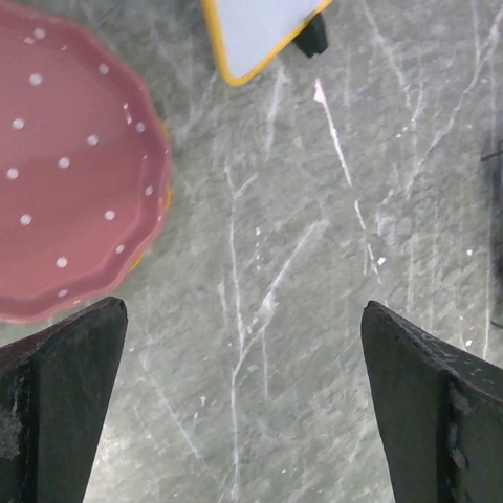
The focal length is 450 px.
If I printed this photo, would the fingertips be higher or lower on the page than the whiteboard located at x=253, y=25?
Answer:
lower
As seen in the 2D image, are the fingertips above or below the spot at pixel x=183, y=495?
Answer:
above
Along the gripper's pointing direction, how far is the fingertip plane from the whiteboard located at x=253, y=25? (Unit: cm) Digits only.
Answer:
24.4
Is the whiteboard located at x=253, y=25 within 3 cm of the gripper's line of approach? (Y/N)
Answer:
Y
